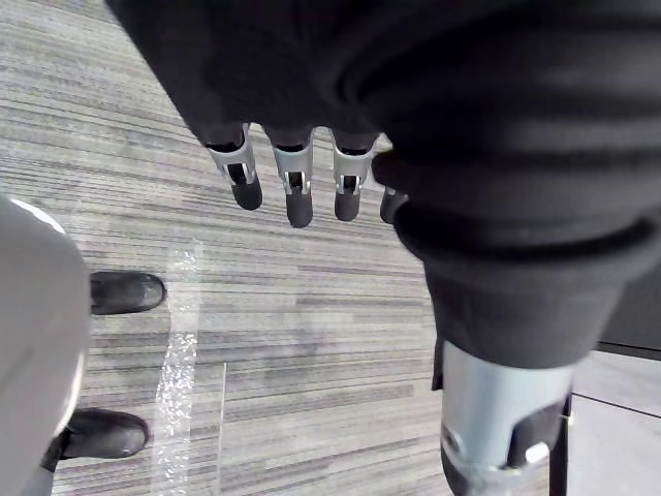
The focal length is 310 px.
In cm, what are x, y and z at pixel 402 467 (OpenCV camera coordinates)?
(15.0, 49.0, 74.3)

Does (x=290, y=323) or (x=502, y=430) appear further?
(x=290, y=323)

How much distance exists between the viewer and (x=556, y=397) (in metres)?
0.067

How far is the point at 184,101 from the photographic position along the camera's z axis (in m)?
0.081

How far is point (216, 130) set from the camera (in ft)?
0.329

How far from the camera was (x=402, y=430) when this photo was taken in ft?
2.450

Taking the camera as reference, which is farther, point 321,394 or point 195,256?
point 321,394

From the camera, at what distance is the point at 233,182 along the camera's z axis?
153mm

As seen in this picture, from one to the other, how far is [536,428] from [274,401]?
2.000 feet

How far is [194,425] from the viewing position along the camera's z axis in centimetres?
54.4

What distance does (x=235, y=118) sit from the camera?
0.084m

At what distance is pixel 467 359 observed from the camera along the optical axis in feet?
0.231

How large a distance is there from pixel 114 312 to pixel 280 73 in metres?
0.566

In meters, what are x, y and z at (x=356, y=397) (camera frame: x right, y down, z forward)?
(0.039, 0.303, 0.690)

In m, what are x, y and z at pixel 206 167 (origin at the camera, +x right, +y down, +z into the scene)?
(-0.239, -0.165, 0.563)

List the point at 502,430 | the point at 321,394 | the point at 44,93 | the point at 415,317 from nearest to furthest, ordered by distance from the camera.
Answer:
the point at 502,430 < the point at 44,93 < the point at 321,394 < the point at 415,317

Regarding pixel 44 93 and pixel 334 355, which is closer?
pixel 44 93

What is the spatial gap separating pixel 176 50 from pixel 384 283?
69.4cm

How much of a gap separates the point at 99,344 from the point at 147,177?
0.907ft

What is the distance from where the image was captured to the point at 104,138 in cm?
49.8

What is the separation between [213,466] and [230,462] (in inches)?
1.17

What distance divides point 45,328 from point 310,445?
57.9cm

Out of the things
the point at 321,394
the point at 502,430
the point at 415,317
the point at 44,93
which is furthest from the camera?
the point at 415,317
